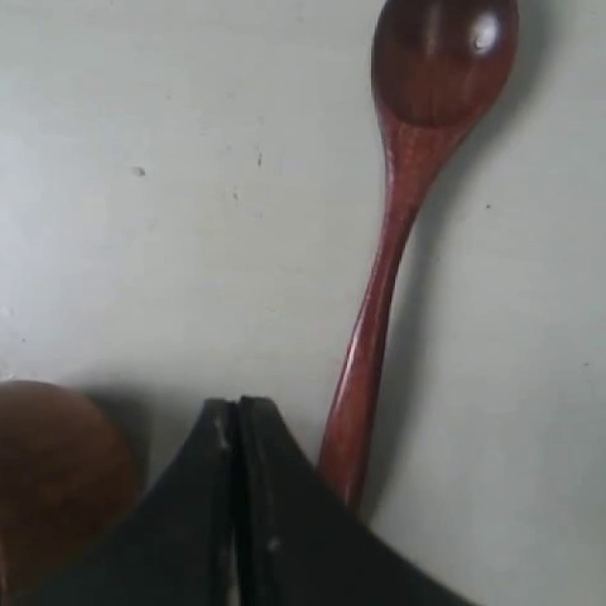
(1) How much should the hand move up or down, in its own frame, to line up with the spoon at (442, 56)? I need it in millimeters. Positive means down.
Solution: -69
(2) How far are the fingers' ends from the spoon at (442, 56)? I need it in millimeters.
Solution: 125
